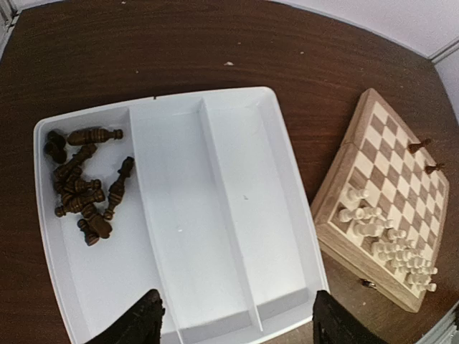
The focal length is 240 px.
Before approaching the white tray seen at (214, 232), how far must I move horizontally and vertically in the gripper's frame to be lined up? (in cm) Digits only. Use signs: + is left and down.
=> (+2.6, +7.0)
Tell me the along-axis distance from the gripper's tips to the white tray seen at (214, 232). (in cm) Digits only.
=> 14.4
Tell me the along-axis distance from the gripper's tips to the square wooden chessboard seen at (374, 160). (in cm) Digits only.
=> 23.8
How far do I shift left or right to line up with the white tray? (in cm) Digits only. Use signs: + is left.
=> +2.6
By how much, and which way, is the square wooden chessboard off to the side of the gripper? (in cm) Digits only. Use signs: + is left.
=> -20.0
